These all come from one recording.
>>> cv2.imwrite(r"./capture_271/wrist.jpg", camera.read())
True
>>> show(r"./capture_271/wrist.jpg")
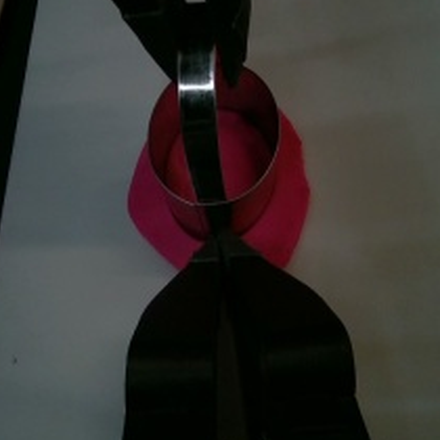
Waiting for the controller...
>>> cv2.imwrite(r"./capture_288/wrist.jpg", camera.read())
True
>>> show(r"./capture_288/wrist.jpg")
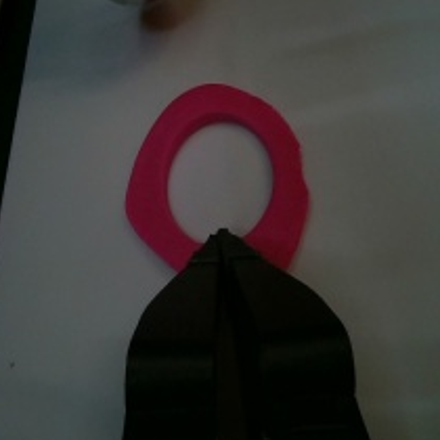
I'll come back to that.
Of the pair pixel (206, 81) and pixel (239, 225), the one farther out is pixel (206, 81).
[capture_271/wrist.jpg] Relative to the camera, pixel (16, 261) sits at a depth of seventeen centimetres.
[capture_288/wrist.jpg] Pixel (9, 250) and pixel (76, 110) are seven centimetres apart.
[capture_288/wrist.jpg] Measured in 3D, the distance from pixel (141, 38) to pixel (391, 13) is fourteen centimetres.
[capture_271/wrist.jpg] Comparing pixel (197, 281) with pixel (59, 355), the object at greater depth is pixel (59, 355).
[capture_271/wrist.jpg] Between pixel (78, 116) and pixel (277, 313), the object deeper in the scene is pixel (78, 116).
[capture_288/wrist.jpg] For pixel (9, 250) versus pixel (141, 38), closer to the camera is pixel (9, 250).
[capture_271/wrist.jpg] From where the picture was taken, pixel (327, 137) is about seventeen centimetres away.
